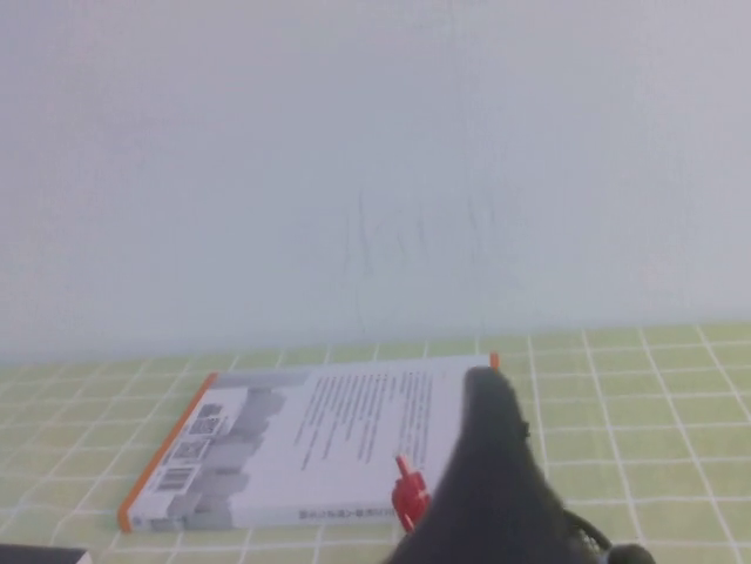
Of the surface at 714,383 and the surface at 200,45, the surface at 200,45 is higher.
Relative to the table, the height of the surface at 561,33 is 26.2 cm.
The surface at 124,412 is 0.0 cm above the table.
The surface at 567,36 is 25.9 cm above the table.
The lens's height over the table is 30.6 cm.
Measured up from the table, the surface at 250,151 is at 20.2 cm.
